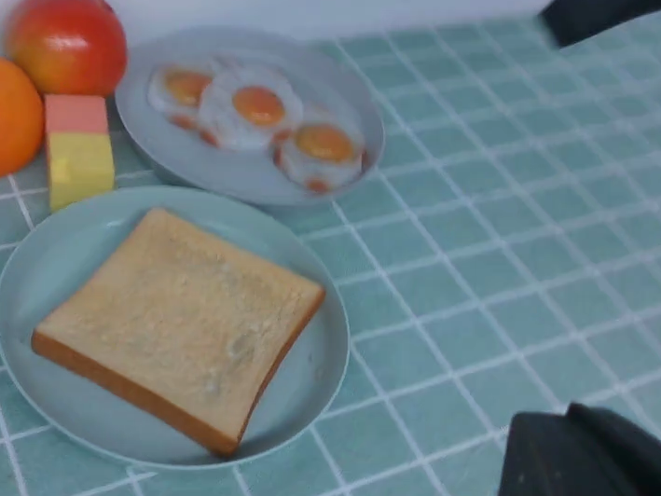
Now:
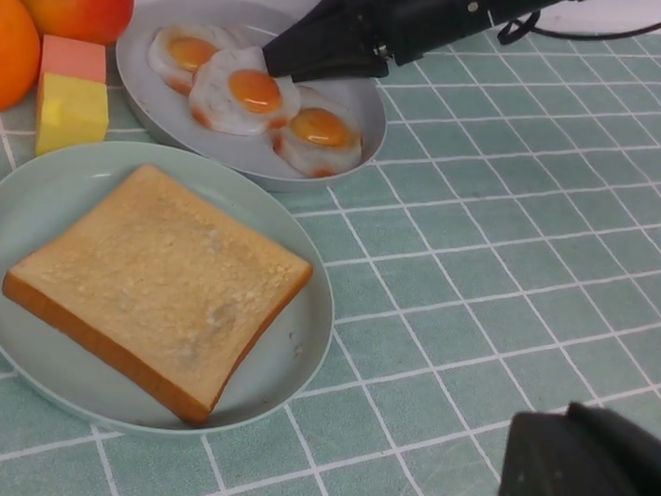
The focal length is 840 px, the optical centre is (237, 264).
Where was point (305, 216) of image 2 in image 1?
[313, 237]
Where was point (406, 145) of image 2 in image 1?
[406, 150]
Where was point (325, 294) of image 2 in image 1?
[339, 312]
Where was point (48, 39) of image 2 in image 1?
[50, 99]
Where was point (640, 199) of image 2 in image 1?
[651, 173]
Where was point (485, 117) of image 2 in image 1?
[484, 111]
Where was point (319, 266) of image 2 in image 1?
[330, 285]
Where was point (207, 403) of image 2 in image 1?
[234, 434]
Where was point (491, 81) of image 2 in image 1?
[490, 74]
